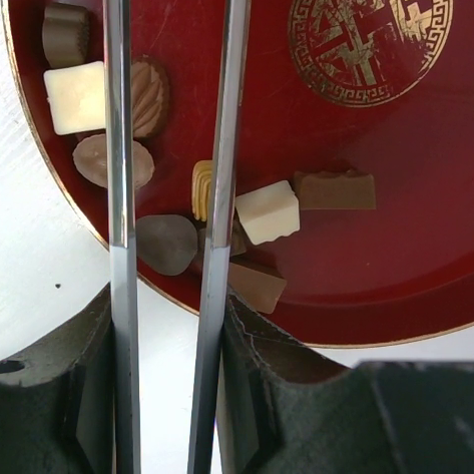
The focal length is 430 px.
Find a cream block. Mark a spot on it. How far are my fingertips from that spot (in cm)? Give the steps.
Where the fingertips would meet: at (168, 284), depth ≈ 15.0 cm
Cream block: at (268, 205), depth ≈ 19.7 cm
Ahead = object depth - fingertip depth = 19.7 - 15.0 = 4.7 cm
Right of the fingertips ≈ 4.5 cm
Down from the fingertips ≈ -3.0 cm
Total distance = √(ahead² + right² + down²) = √(4.7² + 4.5² + (-3.0)²) = 7.2 cm
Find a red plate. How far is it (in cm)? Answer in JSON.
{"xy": [430, 88], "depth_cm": 19.6}
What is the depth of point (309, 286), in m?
0.233
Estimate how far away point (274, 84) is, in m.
0.196
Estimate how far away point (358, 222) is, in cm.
22.1
